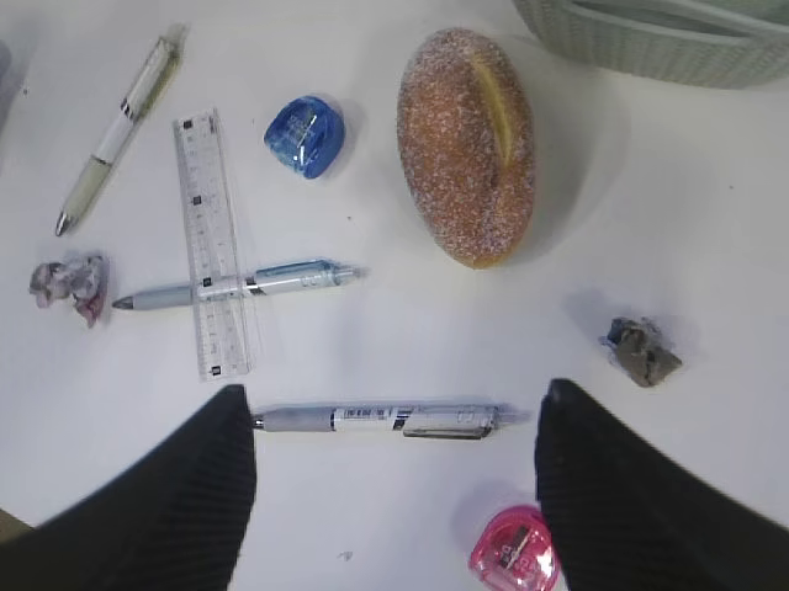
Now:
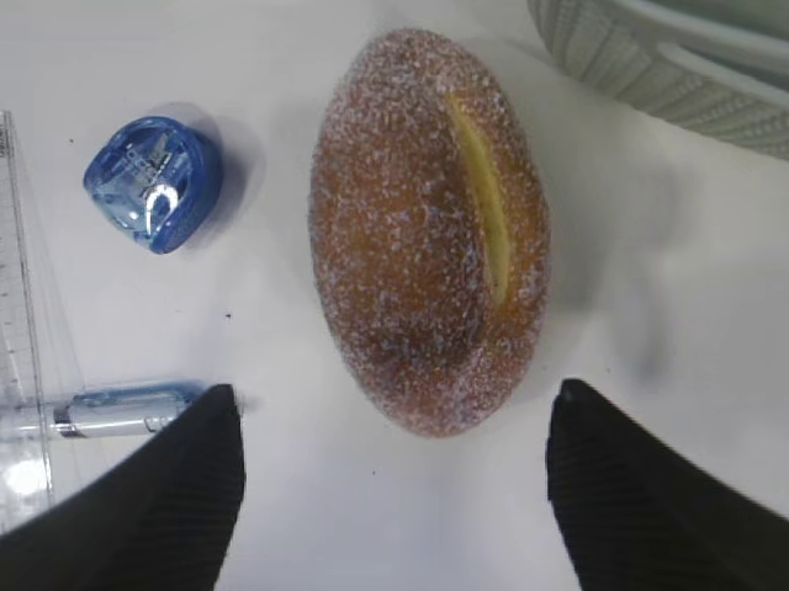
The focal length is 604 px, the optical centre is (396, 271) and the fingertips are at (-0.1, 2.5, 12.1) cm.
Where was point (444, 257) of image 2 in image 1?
[470, 134]
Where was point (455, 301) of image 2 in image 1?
[478, 158]
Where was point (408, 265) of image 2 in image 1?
[451, 139]
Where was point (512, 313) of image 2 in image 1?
[512, 167]
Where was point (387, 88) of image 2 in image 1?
[437, 53]
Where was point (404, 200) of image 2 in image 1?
[447, 105]
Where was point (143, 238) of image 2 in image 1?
[299, 169]
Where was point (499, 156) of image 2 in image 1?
[499, 80]
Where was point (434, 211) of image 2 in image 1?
[464, 109]
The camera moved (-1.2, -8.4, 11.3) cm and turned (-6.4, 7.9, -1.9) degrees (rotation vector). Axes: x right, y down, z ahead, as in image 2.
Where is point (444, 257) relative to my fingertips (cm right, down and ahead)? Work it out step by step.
Match in image 1: (470, 134)
Lens distortion: small
With the camera's turn undone = (470, 134) rotated by (6.4, -7.9, 1.9) degrees = (393, 63)
Parallax in y = 63 - 257 = -194 px
Pixels from centre = 63 - 271 = -208 px
Depth = (focal length · move down - pixels from centre · move ahead) / parallax = (604 · (-8.4) - (-208) · 11.3) / (-194) = (-5073.6 - (-2350.4)) / (-194) = -2723.2 / (-194) = 14.0 cm
Right of the camera = (x - centre x) · depth / focal length = (444 - 396) · 14.0 / 604 = 1.1 cm
Down from the camera = (y - centre y) · depth / focal length = (257 - 271) · 14.0 / 604 = -0.3 cm
From the fingertips = (right, down, depth) - fingertips = (1.1, -0.3, 14.0) - (-0.1, 2.5, 12.1) = (1.2, -2.8, 1.9) cm
Would closing now pinch that exact spot? no
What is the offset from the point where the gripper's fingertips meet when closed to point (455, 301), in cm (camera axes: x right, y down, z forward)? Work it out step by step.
Match in image 1: (478, 158)
Lens distortion: small
With the camera's turn undone = (478, 158) rotated by (6.4, -7.9, 1.9) degrees = (400, 89)
Parallax in y = 89 - 301 = -212 px
Pixels from centre = 89 - 271 = -182 px
Depth = (focal length · move down - pixels from centre · move ahead) / parallax = (604 · (-8.4) - (-182) · 11.3) / (-212) = (-5073.6 - (-2056.6)) / (-212) = -3017 / (-212) = 14.2 cm
Right of the camera = (x - centre x) · depth / focal length = (455 - 396) · 14.2 / 604 = 1.4 cm
Down from the camera = (y - centre y) · depth / focal length = (301 - 271) · 14.2 / 604 = 0.7 cm
From the fingertips = (right, down, depth) - fingertips = (1.4, 0.7, 14.2) - (-0.1, 2.5, 12.1) = (1.5, -1.8, 2.1) cm
Would closing now pinch that exact spot? no
